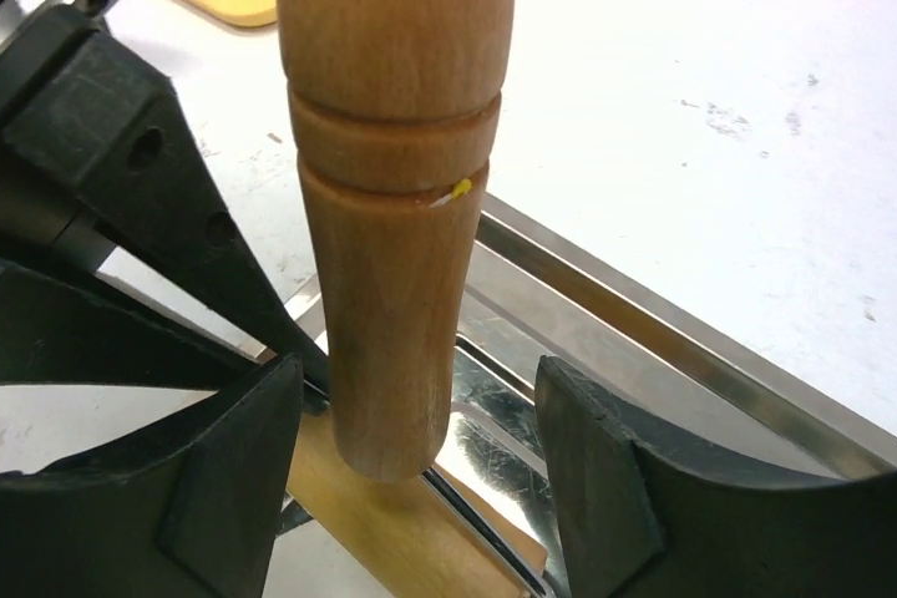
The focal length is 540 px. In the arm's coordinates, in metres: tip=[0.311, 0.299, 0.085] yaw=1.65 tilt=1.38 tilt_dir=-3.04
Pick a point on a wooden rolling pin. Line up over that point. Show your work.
Wooden rolling pin: at (395, 62)
Where the gripper would land: (418, 364)
Offset right in the picture ≈ 0.010 m (as if seen from straight overhead; perspective puts the point's pixel left of the landing spot)
Offset up in the picture ≈ 0.004 m
Picture right, in the arm's axes = (cos(yaw), sin(yaw)) = (cos(1.65), sin(1.65)) = (-0.079, 0.997)
Picture up, in the arm's axes = (-sin(yaw), cos(yaw)) = (-0.997, -0.079)
Move = offset right * picture right + offset up * picture up = 0.010 * (-0.079, 0.997) + 0.004 * (-0.997, -0.079) = (-0.005, 0.010) m
New position = tip + move = (0.311, 0.299) + (-0.005, 0.010) = (0.306, 0.309) m
Distance to move = sqrt((-0.005)^2 + 0.010^2) = 0.011 m
Lined up before moving (within 0.02 m)? 0.011 < 0.02, so yes
